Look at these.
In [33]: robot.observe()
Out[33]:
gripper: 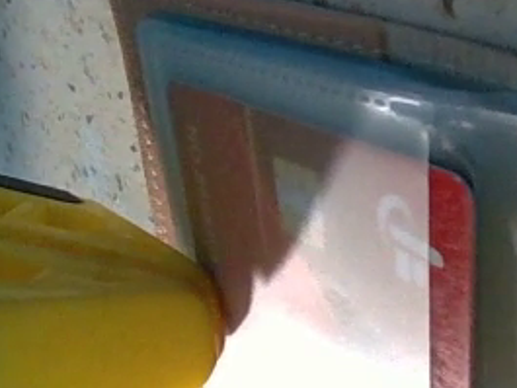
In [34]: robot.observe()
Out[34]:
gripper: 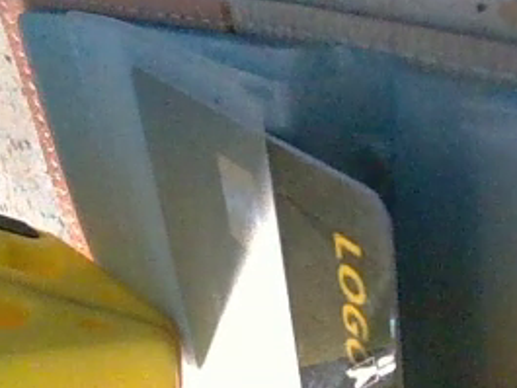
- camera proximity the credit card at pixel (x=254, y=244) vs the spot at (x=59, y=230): credit card at pixel (x=254, y=244)
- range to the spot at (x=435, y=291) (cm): 7.9
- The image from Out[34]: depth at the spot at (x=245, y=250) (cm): 10.4
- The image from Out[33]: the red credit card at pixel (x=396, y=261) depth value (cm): 8.8
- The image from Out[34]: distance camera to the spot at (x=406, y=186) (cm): 7.6
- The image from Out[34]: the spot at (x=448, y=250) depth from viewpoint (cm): 7.6
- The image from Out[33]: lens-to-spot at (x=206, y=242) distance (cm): 12.3
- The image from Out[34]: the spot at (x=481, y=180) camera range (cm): 6.9
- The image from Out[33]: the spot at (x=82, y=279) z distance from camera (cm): 10.9
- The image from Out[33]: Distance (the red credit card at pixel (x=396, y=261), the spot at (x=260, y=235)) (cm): 2.7
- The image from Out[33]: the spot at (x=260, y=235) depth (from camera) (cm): 10.9
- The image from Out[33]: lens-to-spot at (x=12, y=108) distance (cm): 20.5
